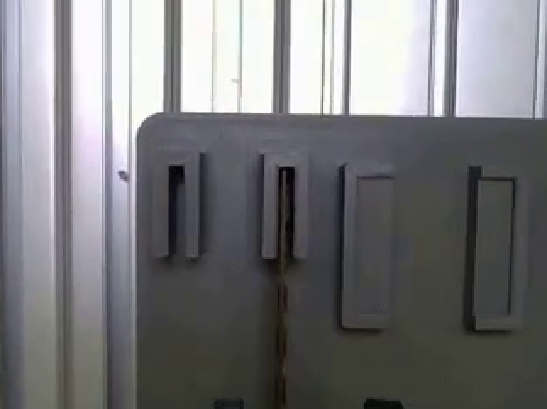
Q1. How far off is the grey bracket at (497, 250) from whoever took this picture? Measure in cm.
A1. That's 23.6 centimetres.

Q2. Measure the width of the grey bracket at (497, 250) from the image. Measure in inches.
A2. Best guess: 0.8 inches.

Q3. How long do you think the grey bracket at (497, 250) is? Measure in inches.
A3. I make the grey bracket at (497, 250) about 2.2 inches.

